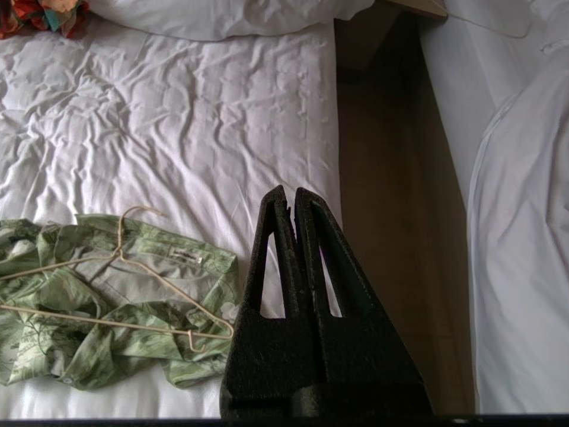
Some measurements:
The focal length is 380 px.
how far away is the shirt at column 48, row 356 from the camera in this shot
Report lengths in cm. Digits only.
48.9
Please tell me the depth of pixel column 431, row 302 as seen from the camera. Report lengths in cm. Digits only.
147.7
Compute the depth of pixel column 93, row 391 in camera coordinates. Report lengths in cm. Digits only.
52.8
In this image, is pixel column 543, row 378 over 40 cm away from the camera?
Yes
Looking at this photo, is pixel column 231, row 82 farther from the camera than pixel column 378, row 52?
No
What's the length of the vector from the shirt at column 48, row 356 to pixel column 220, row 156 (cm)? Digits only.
45.9
